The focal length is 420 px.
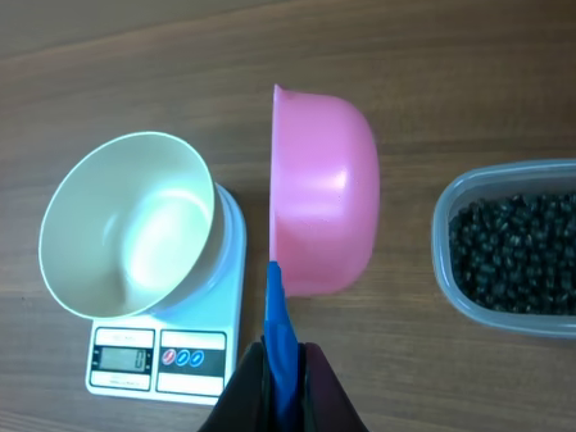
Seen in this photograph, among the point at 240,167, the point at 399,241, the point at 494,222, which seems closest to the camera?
the point at 494,222

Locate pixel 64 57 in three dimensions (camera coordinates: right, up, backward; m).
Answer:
(-0.333, 0.237, -0.610)

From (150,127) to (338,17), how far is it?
0.26m

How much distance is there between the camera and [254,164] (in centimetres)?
45.2

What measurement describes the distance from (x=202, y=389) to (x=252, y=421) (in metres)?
0.33

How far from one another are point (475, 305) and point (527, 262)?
58 millimetres

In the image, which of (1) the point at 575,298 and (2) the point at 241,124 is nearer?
(1) the point at 575,298

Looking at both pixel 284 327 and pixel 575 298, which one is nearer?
pixel 284 327

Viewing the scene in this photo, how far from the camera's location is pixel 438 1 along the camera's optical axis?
0.46 meters

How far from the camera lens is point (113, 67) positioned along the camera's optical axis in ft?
1.88

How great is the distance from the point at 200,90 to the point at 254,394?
492 millimetres

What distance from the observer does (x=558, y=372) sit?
313mm

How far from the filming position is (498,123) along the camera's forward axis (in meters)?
0.39

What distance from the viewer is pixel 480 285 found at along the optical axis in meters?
0.30

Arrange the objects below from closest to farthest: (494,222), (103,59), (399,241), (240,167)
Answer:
(494,222), (399,241), (240,167), (103,59)

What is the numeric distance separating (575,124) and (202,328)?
386mm

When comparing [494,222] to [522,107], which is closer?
[494,222]

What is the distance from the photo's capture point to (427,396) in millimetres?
331

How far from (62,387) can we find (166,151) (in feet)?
0.87

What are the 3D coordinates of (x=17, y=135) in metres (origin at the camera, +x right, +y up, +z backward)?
(-0.381, 0.114, -0.577)

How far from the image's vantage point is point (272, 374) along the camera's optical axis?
7.7 centimetres

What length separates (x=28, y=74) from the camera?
0.62 meters

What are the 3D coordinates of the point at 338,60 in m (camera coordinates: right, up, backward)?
(0.057, 0.177, -0.471)
